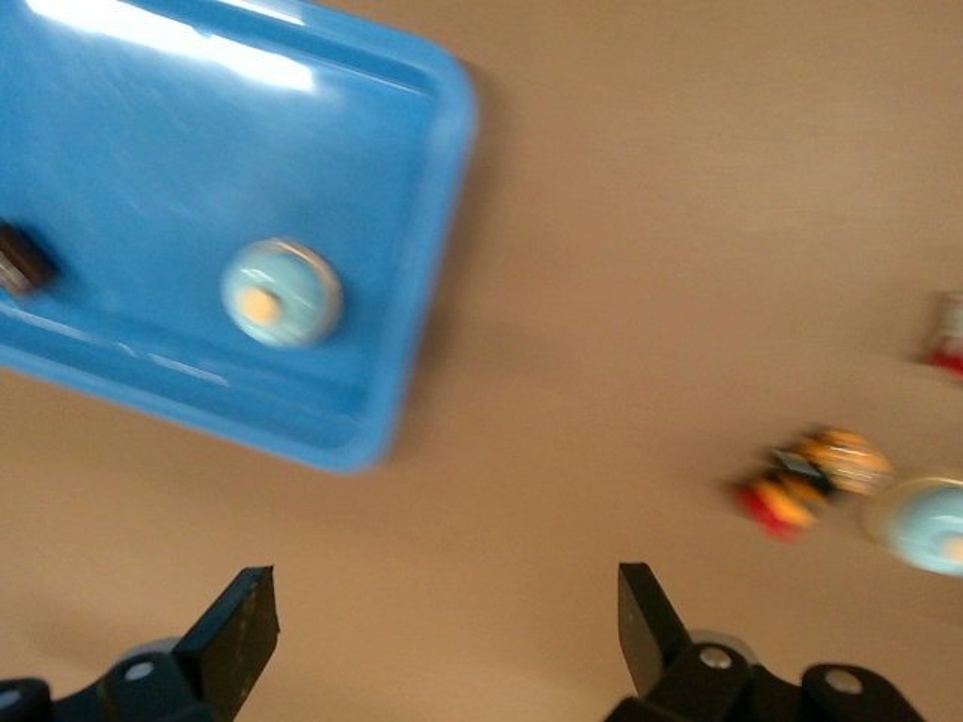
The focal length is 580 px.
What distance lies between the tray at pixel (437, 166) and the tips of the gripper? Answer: 224 mm
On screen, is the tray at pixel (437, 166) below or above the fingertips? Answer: above
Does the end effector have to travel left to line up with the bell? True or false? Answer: true
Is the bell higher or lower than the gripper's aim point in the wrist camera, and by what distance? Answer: 80 mm up
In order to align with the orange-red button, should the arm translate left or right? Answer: right
